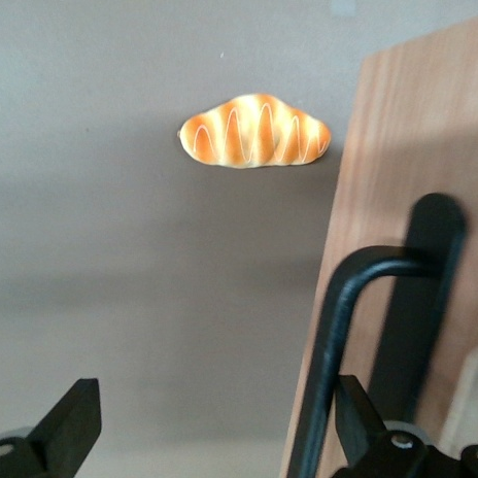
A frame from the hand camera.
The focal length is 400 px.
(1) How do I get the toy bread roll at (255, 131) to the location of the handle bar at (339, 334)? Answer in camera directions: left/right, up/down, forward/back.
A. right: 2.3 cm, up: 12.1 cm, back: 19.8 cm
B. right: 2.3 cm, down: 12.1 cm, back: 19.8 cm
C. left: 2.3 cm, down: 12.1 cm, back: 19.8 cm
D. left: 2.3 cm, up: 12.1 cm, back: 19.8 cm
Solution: B
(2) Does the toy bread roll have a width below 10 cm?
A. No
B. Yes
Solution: B
